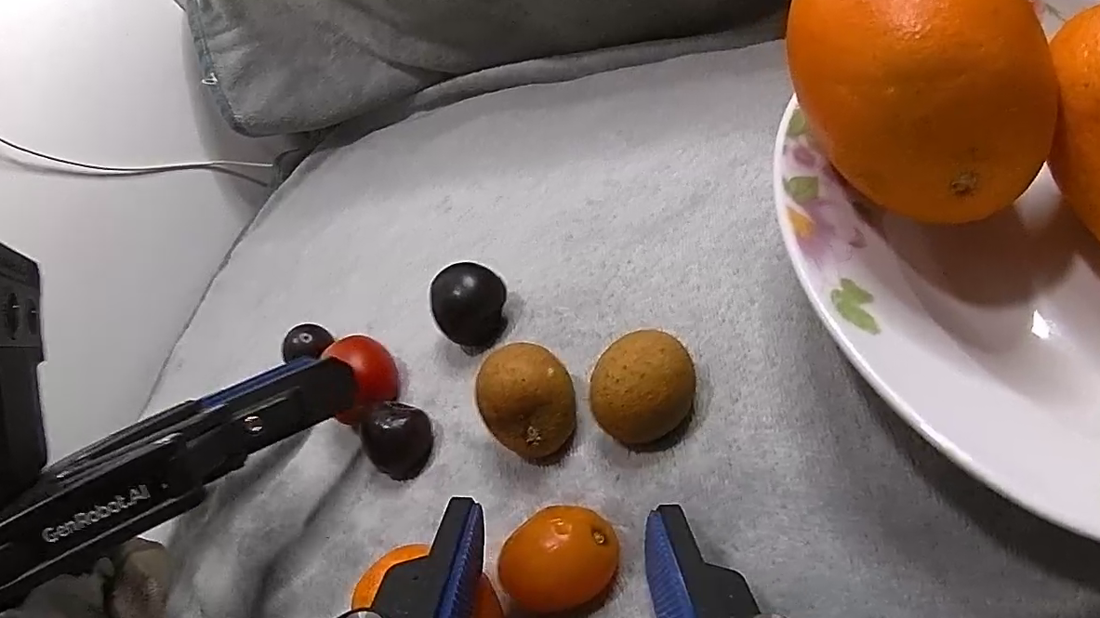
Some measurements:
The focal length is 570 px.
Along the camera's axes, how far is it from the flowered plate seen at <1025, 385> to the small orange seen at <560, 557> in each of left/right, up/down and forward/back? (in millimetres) 97 left, 37 down and 30 forward
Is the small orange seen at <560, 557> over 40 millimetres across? No
